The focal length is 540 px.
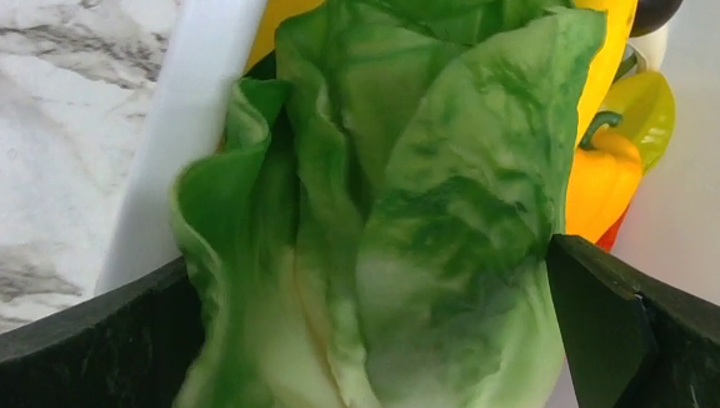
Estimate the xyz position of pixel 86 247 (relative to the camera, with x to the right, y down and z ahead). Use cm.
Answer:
(-12.9, 2.0, 27.4)

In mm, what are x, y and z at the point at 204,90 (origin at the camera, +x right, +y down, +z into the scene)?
(-32, -24, 117)

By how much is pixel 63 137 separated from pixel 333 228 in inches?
6.84

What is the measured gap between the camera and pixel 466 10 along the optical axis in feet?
0.460

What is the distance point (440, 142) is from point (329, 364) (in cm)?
5.8

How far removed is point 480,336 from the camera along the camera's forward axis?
13.0 cm

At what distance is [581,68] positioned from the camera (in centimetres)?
13.0

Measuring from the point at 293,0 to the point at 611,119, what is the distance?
0.169m

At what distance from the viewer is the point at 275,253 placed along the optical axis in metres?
0.133

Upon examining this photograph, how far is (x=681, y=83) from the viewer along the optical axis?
30.7cm

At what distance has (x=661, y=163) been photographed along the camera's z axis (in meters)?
0.316

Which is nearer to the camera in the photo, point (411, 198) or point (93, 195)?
point (411, 198)

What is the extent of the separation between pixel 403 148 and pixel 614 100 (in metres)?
0.223

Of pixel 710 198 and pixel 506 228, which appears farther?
pixel 710 198

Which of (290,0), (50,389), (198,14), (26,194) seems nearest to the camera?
(50,389)

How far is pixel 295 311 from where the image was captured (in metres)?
0.132

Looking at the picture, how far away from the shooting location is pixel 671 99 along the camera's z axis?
0.297m

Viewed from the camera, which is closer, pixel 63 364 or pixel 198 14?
pixel 63 364

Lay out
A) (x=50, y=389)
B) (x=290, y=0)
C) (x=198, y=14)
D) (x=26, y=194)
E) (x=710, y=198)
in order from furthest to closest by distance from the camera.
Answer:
(x=710, y=198), (x=26, y=194), (x=290, y=0), (x=198, y=14), (x=50, y=389)

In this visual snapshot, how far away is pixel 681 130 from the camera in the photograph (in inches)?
12.10

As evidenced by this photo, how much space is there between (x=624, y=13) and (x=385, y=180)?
0.129 meters

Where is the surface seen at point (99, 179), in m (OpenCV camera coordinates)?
(-0.119, -0.012, 0.262)

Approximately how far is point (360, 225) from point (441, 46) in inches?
1.88
